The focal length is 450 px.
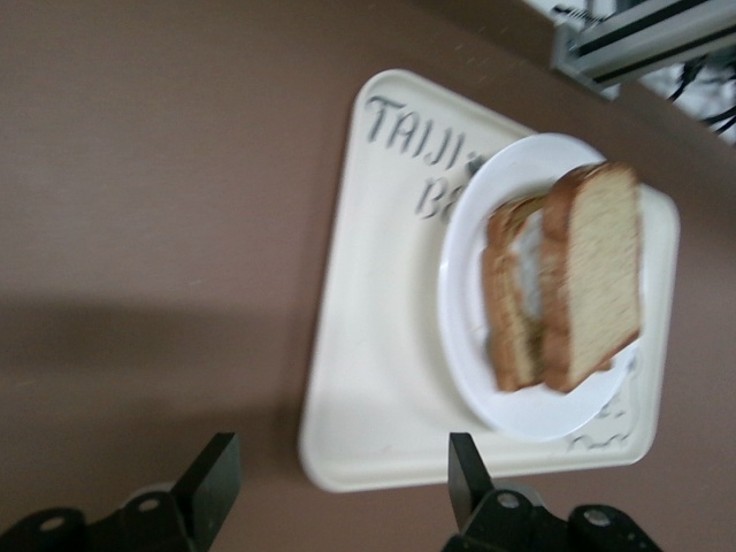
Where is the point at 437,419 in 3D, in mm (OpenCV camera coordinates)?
(47, 98, 315)

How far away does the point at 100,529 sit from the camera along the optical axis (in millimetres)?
107

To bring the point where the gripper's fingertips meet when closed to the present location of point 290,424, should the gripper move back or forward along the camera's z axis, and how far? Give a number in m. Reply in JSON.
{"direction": "forward", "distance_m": 0.099}

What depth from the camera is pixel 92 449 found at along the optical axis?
0.698 feet

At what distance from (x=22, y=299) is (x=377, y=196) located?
0.19 m

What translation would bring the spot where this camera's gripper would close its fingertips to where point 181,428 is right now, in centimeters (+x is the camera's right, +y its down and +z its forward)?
(-9.0, 1.5, 6.8)

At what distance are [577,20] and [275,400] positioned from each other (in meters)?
0.38

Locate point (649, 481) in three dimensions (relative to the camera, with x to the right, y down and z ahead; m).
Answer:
(0.290, 0.209, 0.460)

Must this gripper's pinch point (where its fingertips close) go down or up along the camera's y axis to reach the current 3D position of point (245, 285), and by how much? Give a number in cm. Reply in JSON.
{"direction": "up", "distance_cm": 6.0}

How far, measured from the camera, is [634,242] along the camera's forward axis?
1.030 feet

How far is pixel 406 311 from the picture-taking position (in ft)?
0.98

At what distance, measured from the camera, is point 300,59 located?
10.21 inches

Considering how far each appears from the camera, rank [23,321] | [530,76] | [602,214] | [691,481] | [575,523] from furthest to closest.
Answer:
[691,481], [530,76], [602,214], [23,321], [575,523]

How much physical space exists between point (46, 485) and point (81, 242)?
114mm

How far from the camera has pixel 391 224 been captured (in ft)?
0.96

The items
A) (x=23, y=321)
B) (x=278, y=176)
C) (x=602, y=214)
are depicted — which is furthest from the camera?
(x=602, y=214)

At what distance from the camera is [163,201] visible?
0.23 m

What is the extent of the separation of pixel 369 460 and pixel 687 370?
1.336 feet

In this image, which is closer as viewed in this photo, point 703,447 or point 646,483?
point 646,483

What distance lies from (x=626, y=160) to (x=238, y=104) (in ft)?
1.18

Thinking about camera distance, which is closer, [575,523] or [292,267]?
[575,523]

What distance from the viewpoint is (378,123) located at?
28.5 centimetres

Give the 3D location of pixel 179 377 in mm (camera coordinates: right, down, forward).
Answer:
(-100, 50, 231)

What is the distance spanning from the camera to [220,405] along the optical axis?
242mm

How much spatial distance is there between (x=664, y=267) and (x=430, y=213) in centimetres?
29.8

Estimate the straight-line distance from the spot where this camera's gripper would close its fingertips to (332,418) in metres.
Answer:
0.11

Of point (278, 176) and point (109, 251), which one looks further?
point (278, 176)
